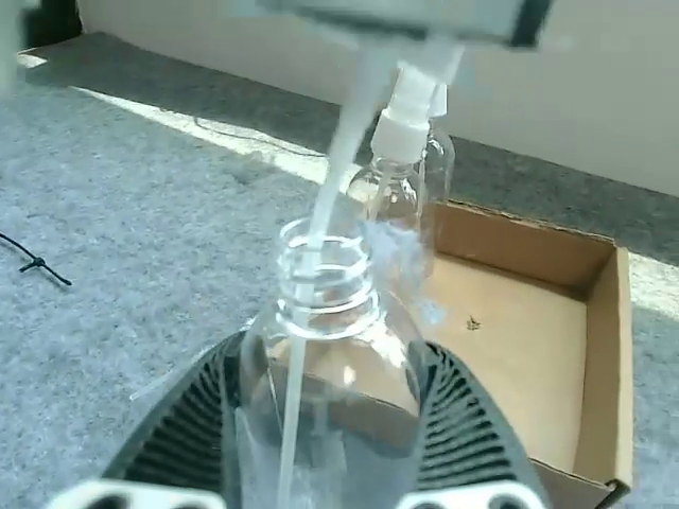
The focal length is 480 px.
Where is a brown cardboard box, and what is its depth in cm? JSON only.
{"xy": [534, 294], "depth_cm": 30.1}
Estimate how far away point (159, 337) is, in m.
0.267
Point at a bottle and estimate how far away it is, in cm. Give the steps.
Position in the image: (364, 349)
Edge pixels: (240, 362), (425, 365)
Apparent span = √((425 - 240)² + (365 - 362)²) = 185 px
True span ≈ 4.2 cm
Distance = focal length × true span / apparent span = 480 × 4.2 / 185 = 10.9 cm
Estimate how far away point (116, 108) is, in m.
0.487
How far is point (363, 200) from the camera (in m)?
0.229
